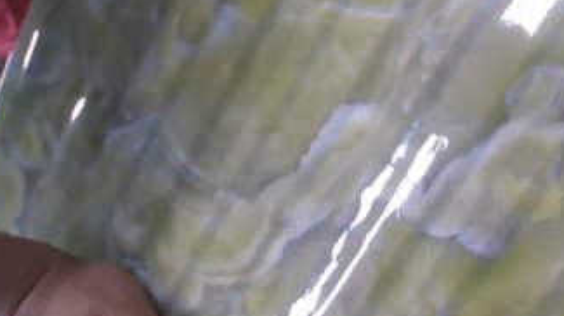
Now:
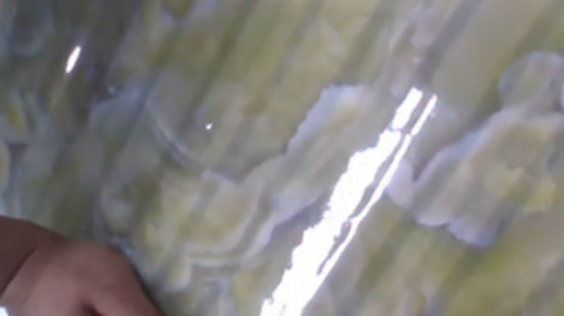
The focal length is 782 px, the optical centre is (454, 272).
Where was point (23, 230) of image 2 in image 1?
[37, 250]
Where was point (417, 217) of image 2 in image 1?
[427, 229]
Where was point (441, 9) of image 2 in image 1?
[449, 28]
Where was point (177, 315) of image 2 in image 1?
out of view
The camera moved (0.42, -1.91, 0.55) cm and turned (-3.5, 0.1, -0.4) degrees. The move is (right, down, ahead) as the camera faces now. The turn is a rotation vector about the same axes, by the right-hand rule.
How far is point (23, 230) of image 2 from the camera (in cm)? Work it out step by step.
Match in image 1: (37, 250)
Lens distortion: small
With the camera's turn undone = (37, 250) rotated by (3.5, -0.1, 0.4) degrees = (34, 199)
Parallax in y = 199 - 230 = -31 px
Pixels from centre = 199 - 272 = -73 px
Depth = (focal length × move down - pixels from centre × move ahead) / parallax = (782 × (-1.91) - (-73) × 0.55) / (-31) = (-1493.62 - (-40.15)) / (-31) = -1453.47 / (-31) = 46.9 cm
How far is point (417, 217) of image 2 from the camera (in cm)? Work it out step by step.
Match in image 1: (427, 229)
Lens distortion: small
With the camera's turn undone = (427, 229) rotated by (3.5, -0.1, 0.4) degrees = (426, 181)
Parallax in y = 181 - 217 = -36 px
Pixels from centre = 181 - 272 = -91 px
Depth = (focal length × move down - pixels from centre × move ahead) / parallax = (782 × (-1.91) - (-91) × 0.55) / (-36) = (-1493.62 - (-50.05)) / (-36) = -1443.57 / (-36) = 40.1 cm
